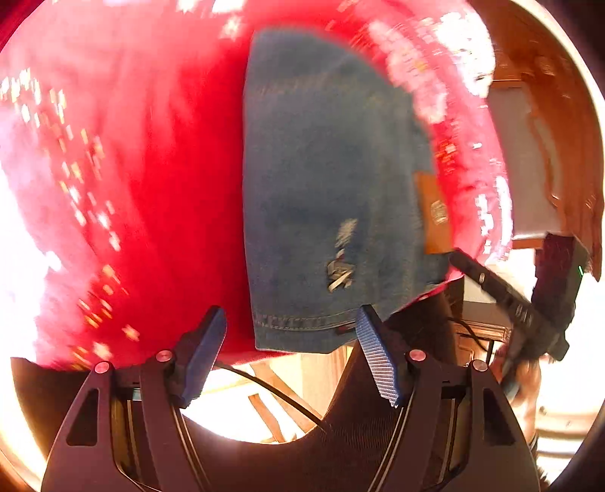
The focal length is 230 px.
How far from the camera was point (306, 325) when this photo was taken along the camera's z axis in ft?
0.442

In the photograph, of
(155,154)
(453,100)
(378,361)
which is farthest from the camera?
(453,100)

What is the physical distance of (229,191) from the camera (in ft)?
0.456

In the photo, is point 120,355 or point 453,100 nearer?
point 120,355

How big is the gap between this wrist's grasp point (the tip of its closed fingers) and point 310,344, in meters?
0.026

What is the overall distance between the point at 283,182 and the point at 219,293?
77mm

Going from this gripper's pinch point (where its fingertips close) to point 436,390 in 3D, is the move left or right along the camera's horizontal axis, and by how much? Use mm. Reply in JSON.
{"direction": "right", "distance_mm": 46}

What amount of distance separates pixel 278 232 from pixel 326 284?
0.042 m

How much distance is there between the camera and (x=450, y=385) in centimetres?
5.9

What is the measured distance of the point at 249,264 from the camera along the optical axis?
0.452 feet

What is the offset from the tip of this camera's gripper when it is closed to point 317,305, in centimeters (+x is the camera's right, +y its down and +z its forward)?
(1.5, -0.1, 0.6)

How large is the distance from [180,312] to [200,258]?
3.5cm

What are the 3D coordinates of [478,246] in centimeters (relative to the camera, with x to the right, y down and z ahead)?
(37.4, -0.3, 35.9)

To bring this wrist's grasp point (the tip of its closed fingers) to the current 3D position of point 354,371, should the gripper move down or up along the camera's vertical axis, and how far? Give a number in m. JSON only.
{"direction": "down", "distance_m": 0.098}

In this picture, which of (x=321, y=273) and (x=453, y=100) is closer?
(x=321, y=273)

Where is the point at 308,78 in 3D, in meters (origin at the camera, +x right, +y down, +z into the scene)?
(0.011, -0.115, 0.127)

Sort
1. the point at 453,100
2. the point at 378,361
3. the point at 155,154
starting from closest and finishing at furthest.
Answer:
the point at 378,361 → the point at 155,154 → the point at 453,100

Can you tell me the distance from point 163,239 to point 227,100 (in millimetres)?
107

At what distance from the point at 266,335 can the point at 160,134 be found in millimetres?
144

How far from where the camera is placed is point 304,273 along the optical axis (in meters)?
0.136

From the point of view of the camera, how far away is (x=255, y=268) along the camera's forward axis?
13.7 centimetres

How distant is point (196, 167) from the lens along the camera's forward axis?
129mm

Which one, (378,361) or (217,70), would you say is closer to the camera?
(378,361)

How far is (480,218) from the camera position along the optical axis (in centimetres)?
36.4

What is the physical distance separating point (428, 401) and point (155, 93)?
215 millimetres

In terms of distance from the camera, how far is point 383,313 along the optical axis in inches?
6.23

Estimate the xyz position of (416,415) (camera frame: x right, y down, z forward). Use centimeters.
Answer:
(3.5, 4.7, 4.6)
